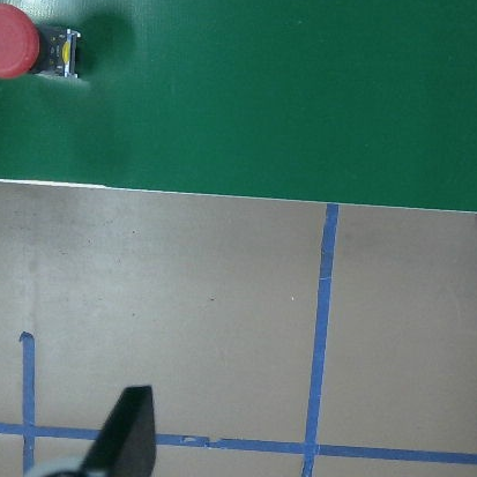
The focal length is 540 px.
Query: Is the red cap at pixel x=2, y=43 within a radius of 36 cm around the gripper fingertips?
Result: Yes.
